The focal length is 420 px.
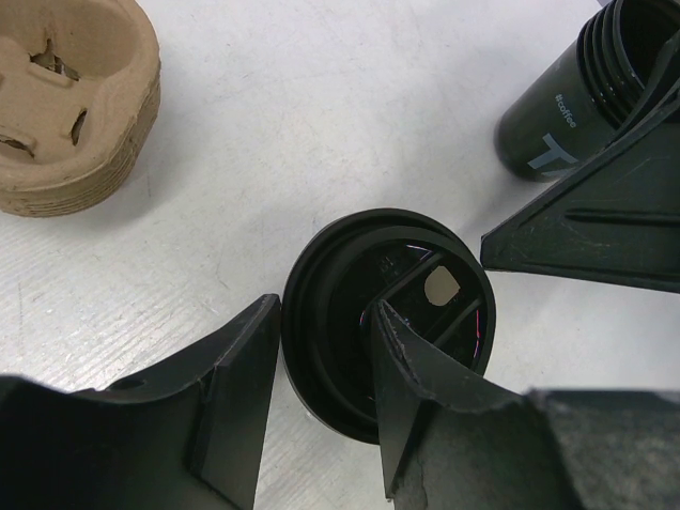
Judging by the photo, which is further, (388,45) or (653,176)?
(388,45)

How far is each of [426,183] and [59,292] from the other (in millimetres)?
230

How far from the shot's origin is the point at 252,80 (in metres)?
0.270

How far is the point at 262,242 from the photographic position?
24.9cm

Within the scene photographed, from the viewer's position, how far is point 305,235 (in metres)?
0.258

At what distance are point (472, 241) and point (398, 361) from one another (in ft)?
0.738

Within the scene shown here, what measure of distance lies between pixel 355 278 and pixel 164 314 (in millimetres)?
128

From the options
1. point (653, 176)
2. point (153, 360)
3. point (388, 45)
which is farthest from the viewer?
point (388, 45)

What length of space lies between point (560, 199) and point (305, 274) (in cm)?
9.8

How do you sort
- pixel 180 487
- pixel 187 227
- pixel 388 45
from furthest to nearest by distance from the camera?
pixel 388 45, pixel 187 227, pixel 180 487

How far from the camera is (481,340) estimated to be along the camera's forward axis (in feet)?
0.536

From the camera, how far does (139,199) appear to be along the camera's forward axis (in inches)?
9.15

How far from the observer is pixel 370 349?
14.4 cm

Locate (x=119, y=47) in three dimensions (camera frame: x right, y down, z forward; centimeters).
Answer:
(-10.1, -9.5, 19.1)

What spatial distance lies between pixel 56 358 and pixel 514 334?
0.276m

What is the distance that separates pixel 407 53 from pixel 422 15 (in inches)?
1.63

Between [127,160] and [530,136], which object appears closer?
[127,160]

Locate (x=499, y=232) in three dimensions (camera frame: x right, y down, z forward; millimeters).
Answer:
(62, -9, 164)

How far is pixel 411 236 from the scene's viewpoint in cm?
15.2

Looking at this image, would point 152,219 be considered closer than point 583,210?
No

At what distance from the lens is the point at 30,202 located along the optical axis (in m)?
0.164

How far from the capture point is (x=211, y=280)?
23.5 cm

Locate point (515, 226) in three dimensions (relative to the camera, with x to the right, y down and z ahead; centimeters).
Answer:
(6.7, -1.1, 16.1)
